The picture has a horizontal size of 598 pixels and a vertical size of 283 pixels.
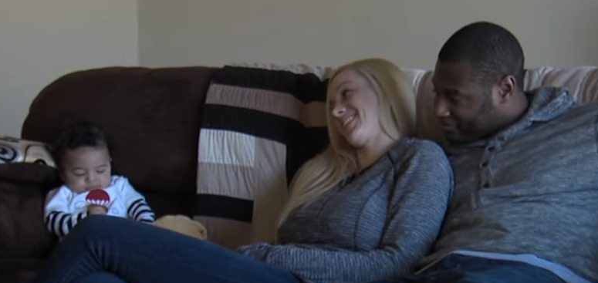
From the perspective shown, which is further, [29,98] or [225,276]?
[29,98]

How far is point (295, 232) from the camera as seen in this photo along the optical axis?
6.72 feet

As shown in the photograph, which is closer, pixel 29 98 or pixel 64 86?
pixel 64 86

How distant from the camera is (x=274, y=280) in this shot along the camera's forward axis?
1771 millimetres

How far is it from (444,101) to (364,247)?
36 centimetres

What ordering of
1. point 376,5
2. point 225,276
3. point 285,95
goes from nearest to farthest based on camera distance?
1. point 225,276
2. point 285,95
3. point 376,5

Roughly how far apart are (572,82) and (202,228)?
99cm

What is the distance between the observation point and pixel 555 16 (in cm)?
294

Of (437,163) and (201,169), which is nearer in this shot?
(437,163)

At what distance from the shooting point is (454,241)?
1.80 meters

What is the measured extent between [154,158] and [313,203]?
595 millimetres

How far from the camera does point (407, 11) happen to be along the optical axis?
10.5 ft

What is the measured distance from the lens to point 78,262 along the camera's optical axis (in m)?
1.76

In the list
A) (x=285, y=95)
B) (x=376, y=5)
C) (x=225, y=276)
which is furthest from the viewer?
(x=376, y=5)

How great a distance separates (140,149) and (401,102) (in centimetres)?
78

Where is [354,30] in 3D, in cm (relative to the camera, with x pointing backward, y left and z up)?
(-335, -21, 42)

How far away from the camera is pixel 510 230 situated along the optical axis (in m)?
1.76

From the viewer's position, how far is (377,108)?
2.06m

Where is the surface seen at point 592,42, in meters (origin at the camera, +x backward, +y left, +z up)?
(-2.89, -0.95, 0.32)

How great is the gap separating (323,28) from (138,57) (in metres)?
0.96

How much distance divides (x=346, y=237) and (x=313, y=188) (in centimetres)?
22

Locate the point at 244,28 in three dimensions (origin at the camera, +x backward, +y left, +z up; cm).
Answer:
(-364, 22, 46)

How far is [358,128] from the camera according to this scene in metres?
2.05
